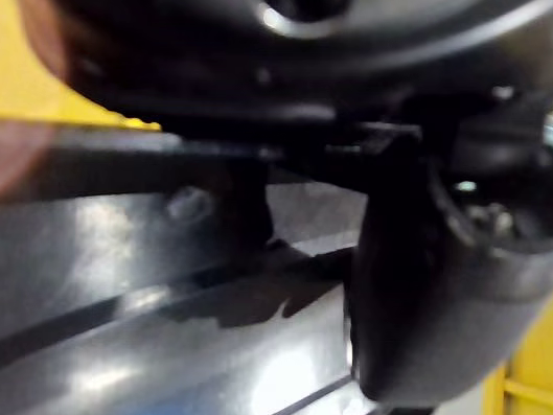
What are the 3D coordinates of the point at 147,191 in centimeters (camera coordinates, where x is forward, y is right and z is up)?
(7.9, -3.0, 0.4)

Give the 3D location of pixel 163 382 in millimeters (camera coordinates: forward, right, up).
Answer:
(86, -30, -47)

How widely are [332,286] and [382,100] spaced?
0.247ft

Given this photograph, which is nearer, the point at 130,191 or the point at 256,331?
the point at 130,191

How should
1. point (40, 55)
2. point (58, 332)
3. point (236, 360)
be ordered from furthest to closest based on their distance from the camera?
point (236, 360) → point (58, 332) → point (40, 55)

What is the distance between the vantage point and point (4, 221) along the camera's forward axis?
65mm

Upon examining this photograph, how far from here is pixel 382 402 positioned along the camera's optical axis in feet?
0.258

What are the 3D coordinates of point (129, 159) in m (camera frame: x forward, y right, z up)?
(0.076, -0.033, 0.011)

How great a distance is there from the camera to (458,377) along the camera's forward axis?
0.210 ft

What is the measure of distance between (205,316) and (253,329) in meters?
0.018

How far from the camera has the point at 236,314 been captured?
0.311 feet

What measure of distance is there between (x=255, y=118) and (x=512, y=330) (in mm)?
62

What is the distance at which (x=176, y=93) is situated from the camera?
5.5 centimetres

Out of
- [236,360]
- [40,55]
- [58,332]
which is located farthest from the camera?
[236,360]

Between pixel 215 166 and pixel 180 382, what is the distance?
6.0 cm

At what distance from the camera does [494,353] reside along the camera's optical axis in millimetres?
57

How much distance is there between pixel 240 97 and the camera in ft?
0.180

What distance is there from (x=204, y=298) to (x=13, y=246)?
42 mm

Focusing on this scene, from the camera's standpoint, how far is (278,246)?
101 millimetres

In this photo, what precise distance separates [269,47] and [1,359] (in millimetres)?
80

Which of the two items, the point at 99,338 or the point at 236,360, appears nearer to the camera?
the point at 99,338

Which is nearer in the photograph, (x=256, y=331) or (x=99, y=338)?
(x=99, y=338)

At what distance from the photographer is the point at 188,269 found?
3.36 inches
